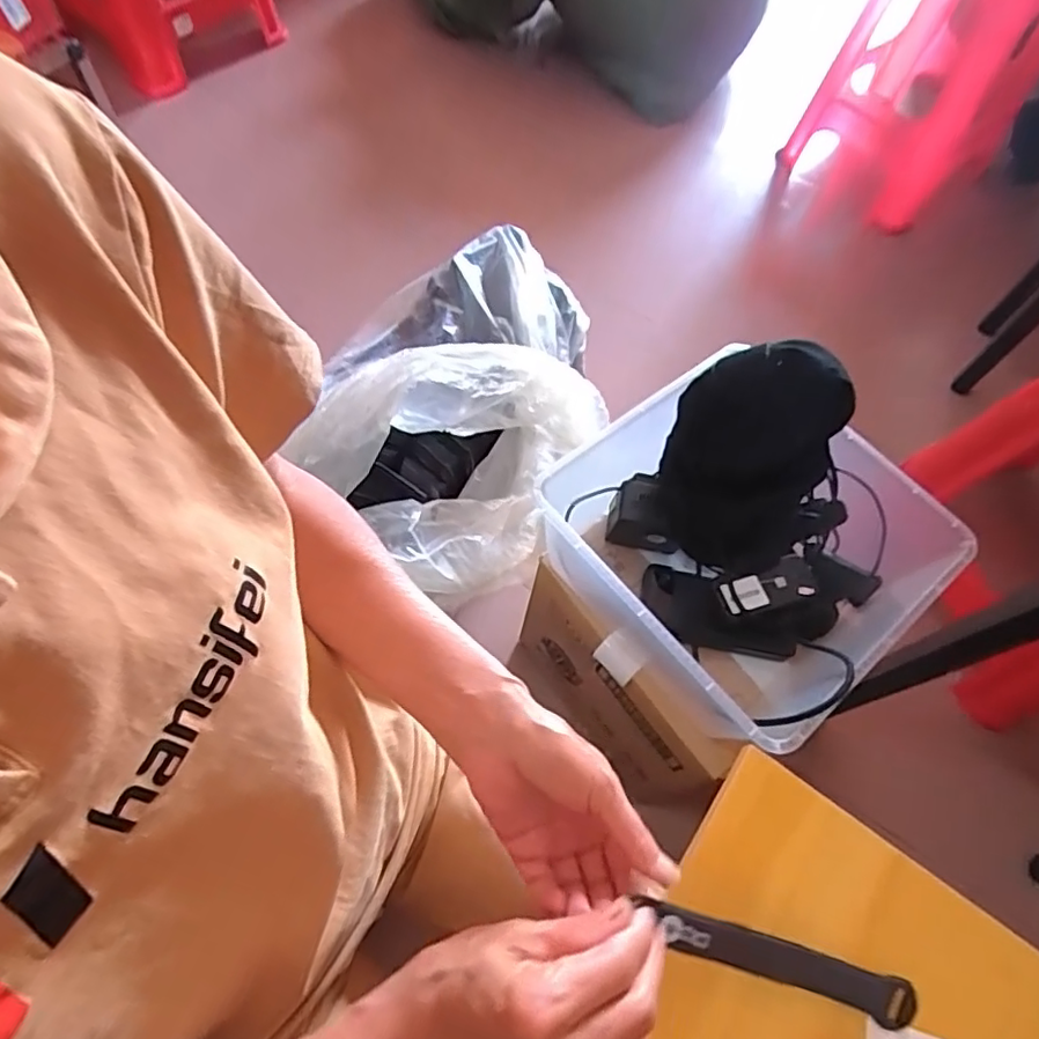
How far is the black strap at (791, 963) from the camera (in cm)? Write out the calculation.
Endpoints: (635, 904), (916, 997)
Actual size ≈ 15.6 cm
Size in the image = √((916 - 635)² + (997 - 904)²) = 296 px
Focal length ≈ 660 px
Depth = focal length × actual size / size in the image = 660 × 15.6 / 296 = 34.8 cm
